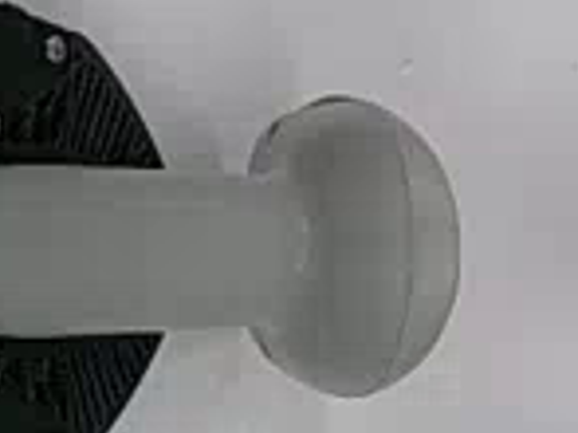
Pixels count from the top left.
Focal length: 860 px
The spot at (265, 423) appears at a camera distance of 26.5 cm.
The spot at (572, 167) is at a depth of 42.1 cm.
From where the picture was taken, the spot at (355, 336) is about 22.1 cm away.
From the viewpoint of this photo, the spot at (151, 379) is 23.8 cm away.
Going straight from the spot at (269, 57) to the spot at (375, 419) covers 12.9 cm.
